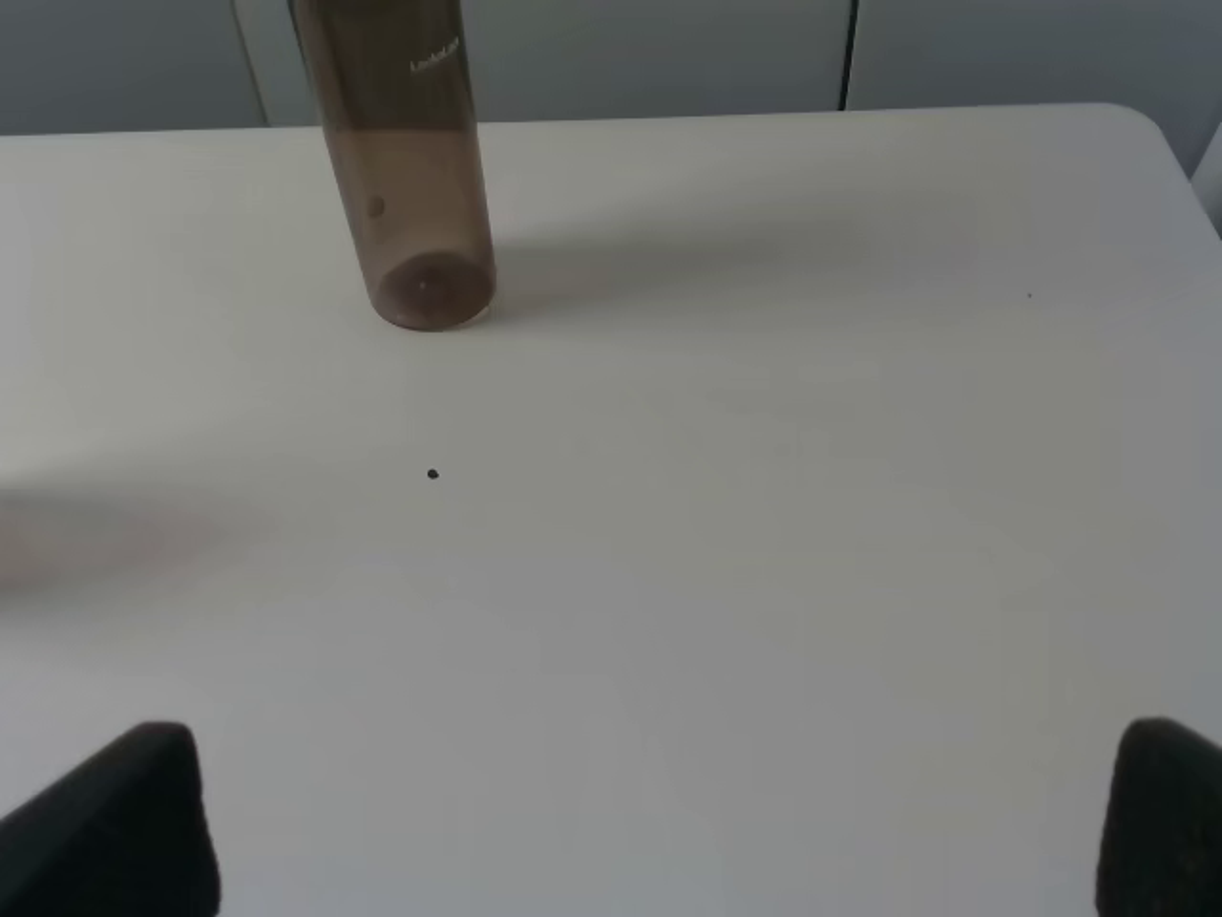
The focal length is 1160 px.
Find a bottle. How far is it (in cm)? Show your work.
Location: (405, 172)
Opposite edges: (335, 170), (477, 151)
Size in the image = √((477 − 335)² + (170 − 151)²) = 143 px
Actual size ≈ 6.2 cm
Depth = focal length × actual size ÷ size in the image = 1160 × 6.2 ÷ 143 = 50.3 cm
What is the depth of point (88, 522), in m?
0.482
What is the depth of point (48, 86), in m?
0.780
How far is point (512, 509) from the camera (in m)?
0.481
